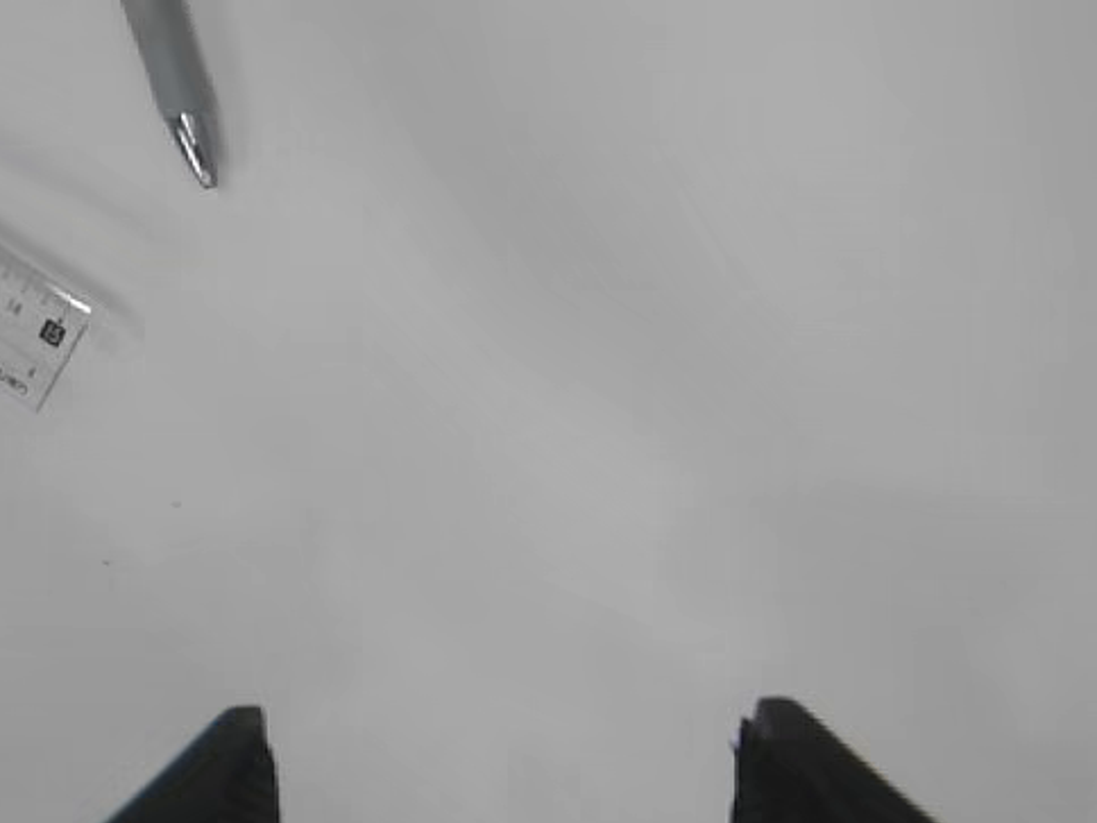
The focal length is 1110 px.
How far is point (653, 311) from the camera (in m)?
0.271
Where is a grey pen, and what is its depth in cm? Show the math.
Position in the image: (177, 96)
Edges: (156, 98), (207, 81)
Apparent size = √((207 − 156)² + (98 − 81)²) = 54 px
Actual size ≈ 1.2 cm
Distance from the camera = focal length × actual size / apparent size = 1110 × 1.2 / 54 = 24.7 cm
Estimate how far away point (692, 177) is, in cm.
26.3
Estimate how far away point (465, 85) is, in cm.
25.6
